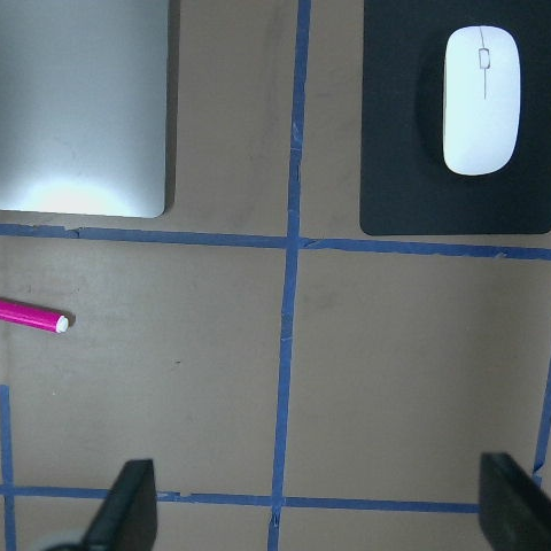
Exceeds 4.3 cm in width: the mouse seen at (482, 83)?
Yes

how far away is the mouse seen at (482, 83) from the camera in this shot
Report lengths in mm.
404 mm

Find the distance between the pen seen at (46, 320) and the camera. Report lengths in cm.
44.8 cm

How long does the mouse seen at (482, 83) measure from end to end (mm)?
113 mm

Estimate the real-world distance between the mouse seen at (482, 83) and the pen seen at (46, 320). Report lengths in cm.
40.0 cm

